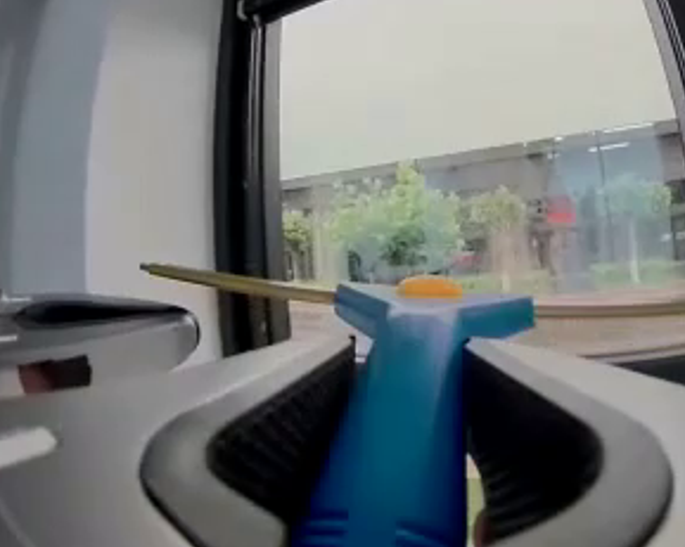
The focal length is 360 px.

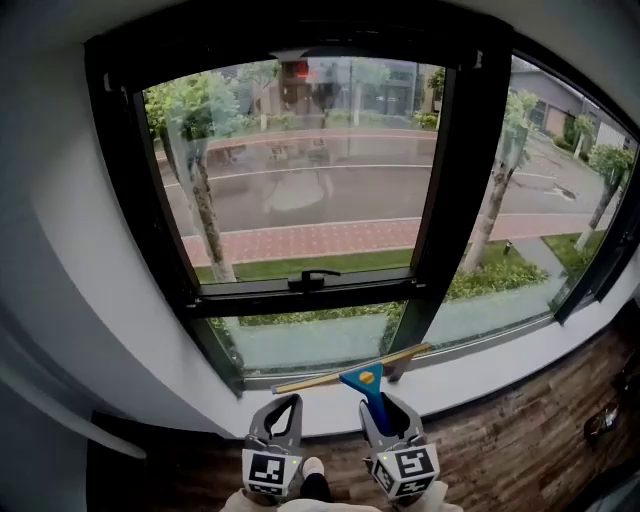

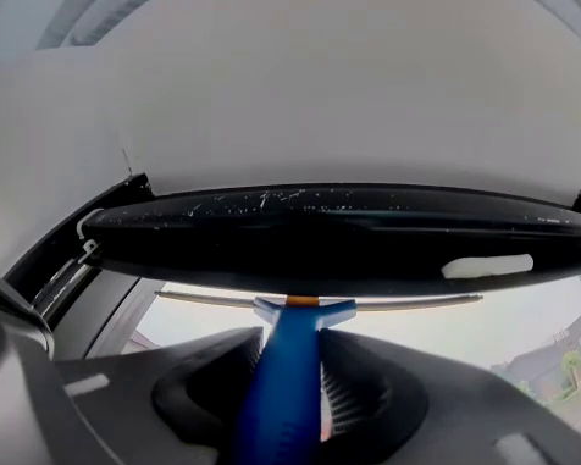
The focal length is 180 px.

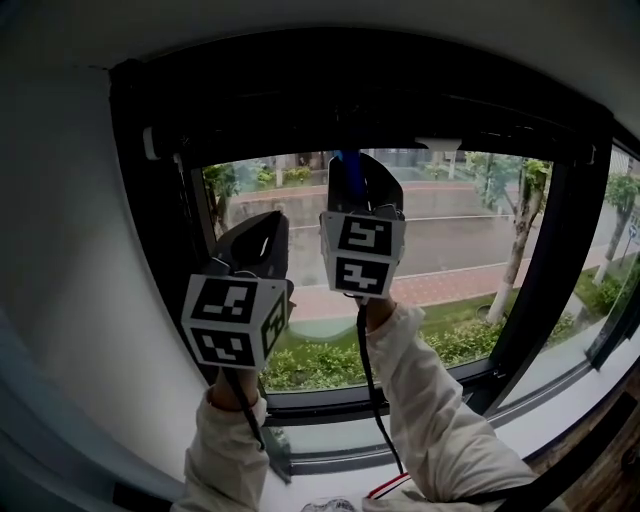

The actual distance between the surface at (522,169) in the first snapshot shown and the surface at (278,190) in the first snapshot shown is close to 50 cm.
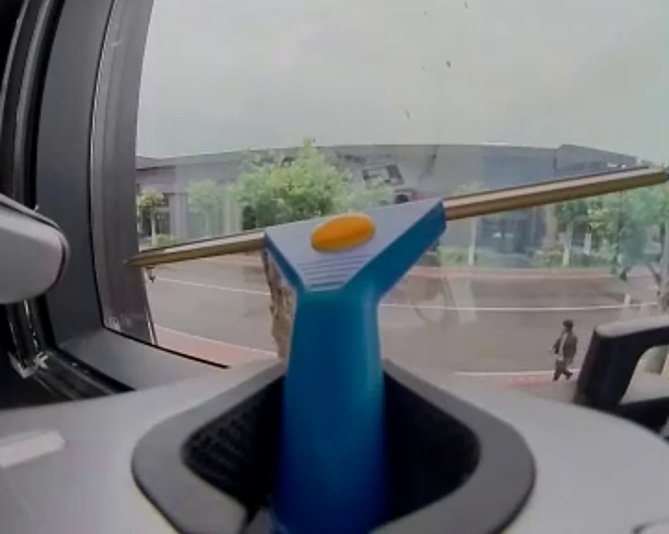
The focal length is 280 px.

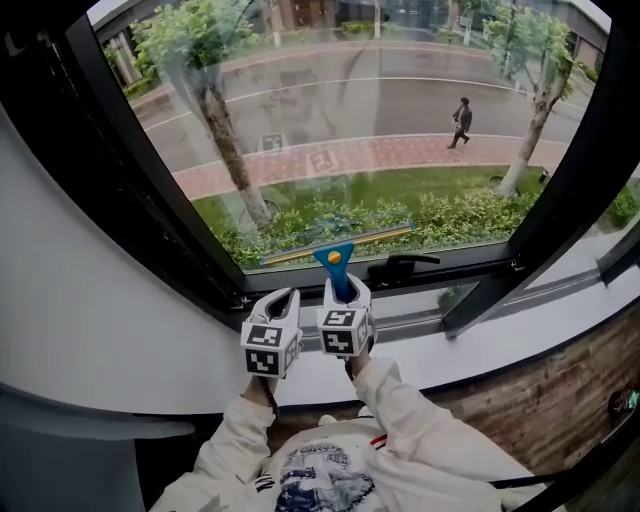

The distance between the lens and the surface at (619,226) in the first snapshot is 46 cm.
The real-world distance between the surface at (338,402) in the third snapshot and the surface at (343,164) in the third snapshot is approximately 23 cm.
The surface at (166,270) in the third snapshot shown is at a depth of 12 cm.
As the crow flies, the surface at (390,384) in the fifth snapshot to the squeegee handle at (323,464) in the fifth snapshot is 3 cm.
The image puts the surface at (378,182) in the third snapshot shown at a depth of 22 cm.
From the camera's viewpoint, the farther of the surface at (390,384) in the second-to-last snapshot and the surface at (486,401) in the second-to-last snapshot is the surface at (390,384) in the second-to-last snapshot.
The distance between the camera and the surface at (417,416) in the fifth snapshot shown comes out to 7 cm.
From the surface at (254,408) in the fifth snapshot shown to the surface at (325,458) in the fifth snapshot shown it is 2 cm.
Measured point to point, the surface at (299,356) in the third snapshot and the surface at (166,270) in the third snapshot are 11 cm apart.
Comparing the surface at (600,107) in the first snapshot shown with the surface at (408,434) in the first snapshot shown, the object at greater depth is the surface at (600,107) in the first snapshot shown.
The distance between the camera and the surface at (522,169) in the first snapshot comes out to 53 cm.
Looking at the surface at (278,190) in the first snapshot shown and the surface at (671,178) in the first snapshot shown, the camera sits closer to the surface at (671,178) in the first snapshot shown.
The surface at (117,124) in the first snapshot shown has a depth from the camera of 54 cm.
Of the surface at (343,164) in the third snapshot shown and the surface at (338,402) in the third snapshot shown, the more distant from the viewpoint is the surface at (343,164) in the third snapshot shown.
